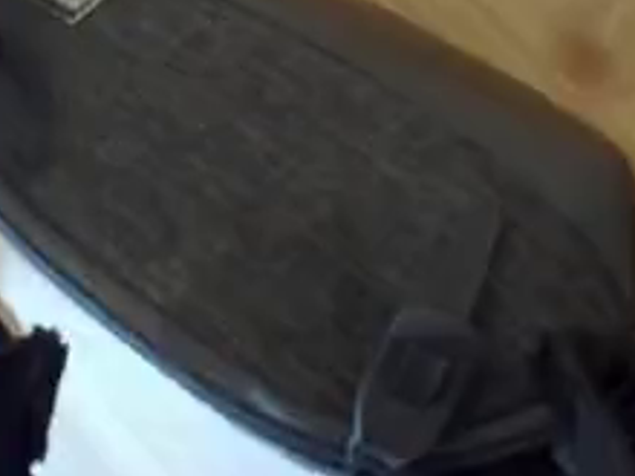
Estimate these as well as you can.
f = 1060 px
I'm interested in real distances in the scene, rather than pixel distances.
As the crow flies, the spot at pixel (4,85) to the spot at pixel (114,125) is 35 mm.
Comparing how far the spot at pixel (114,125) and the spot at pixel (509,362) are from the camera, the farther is the spot at pixel (114,125).
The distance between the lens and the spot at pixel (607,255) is 225 mm.
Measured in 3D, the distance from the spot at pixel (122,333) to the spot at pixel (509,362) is 82 mm.
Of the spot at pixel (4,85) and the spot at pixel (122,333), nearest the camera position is the spot at pixel (122,333).
